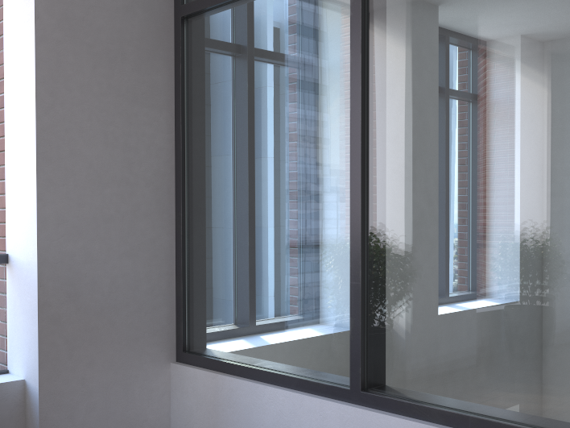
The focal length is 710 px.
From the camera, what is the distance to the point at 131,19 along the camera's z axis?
3692 mm

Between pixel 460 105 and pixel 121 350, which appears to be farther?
pixel 121 350

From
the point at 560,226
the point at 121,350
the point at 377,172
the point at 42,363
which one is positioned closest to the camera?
the point at 560,226

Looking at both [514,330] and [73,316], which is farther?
[73,316]

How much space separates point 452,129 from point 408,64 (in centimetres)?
33

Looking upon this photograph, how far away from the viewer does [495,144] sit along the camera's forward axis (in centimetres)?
254

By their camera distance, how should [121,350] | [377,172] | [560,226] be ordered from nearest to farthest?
[560,226] → [377,172] → [121,350]

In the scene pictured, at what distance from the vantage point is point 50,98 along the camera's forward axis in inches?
133

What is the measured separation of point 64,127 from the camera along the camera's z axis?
3.42 metres

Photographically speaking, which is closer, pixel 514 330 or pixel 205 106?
pixel 514 330

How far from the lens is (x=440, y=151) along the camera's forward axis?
270cm

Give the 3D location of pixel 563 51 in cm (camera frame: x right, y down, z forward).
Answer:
(91, -53, 236)

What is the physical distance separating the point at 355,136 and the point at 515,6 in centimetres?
79

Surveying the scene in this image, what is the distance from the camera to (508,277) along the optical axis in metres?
2.49

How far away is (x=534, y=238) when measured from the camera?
7.96 ft

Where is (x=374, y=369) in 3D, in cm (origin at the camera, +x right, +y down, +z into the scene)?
(37, 64, 290)

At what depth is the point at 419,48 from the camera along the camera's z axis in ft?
9.09

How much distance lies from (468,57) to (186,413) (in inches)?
90.0

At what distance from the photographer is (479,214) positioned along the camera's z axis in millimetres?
2575

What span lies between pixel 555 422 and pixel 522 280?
1.58ft

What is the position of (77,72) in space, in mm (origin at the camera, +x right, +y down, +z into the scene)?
(-1005, -686, 3475)

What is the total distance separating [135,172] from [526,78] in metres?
2.03

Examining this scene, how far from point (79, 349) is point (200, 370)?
0.62 meters
